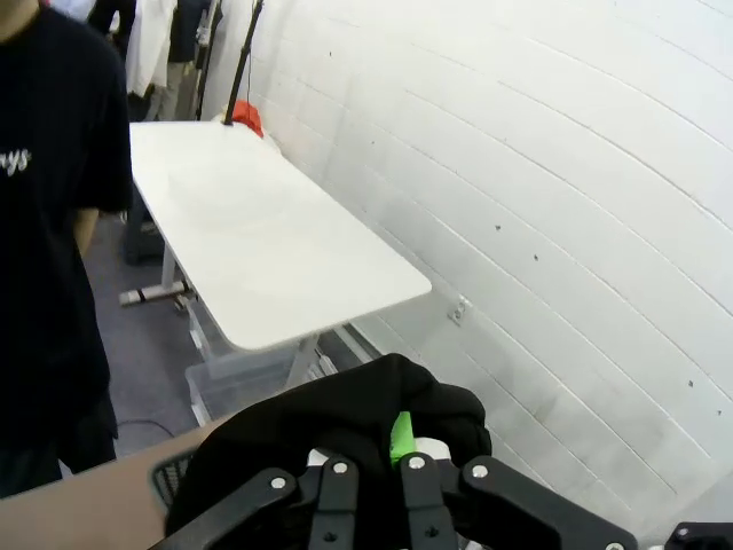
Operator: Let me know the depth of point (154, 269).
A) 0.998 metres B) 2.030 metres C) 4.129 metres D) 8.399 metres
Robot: B) 2.030 metres
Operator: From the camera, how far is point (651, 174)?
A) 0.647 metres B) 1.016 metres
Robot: B) 1.016 metres
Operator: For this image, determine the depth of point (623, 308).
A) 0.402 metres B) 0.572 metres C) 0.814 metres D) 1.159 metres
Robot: D) 1.159 metres
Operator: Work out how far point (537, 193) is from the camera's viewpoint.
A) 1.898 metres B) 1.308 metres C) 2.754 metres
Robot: B) 1.308 metres
